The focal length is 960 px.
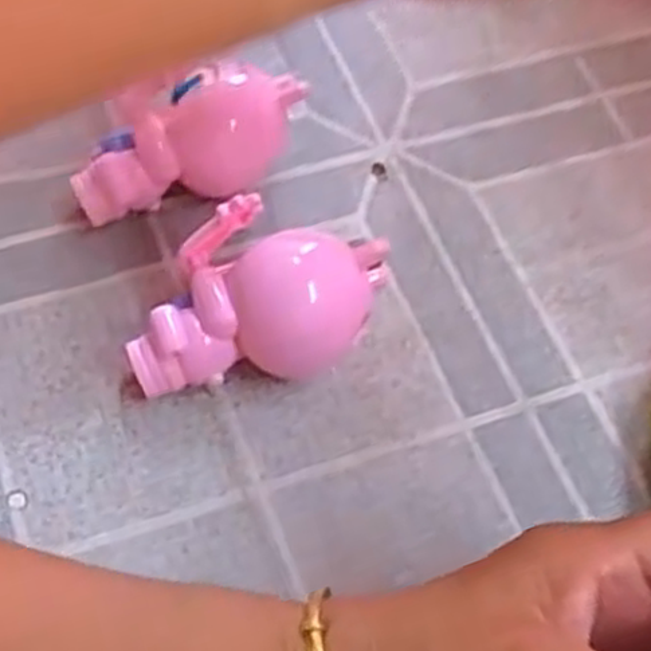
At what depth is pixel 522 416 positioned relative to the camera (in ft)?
1.286

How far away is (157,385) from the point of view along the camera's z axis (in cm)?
35.9

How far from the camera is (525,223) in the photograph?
436 millimetres

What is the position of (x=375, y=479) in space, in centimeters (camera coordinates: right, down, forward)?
(1.9, 6.0, 37.0)

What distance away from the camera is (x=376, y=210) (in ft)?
1.409

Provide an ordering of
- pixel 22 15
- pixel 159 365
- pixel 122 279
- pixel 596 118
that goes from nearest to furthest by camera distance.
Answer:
1. pixel 22 15
2. pixel 159 365
3. pixel 122 279
4. pixel 596 118

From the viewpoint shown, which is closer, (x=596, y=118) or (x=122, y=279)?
(x=122, y=279)

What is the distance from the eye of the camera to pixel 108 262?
0.395m

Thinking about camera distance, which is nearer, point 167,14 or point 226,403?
point 167,14

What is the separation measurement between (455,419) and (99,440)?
14.0cm

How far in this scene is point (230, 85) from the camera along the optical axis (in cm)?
38.1

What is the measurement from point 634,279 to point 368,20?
0.589 feet

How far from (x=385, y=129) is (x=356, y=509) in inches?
7.10

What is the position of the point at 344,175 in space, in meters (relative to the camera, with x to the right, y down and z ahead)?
(0.008, -0.067, 0.435)

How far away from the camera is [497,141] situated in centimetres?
45.5

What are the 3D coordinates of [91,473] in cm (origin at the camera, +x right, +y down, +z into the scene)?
(-8.8, 5.5, 35.0)

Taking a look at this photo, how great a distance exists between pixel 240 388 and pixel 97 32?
0.810 ft

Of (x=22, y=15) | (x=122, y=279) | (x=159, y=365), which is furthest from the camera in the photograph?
(x=122, y=279)

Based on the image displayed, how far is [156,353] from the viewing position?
1.139 ft

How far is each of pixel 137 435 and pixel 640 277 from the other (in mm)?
227

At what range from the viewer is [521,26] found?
19.03 inches

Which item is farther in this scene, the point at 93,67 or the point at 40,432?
the point at 40,432

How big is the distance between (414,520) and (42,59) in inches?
10.30
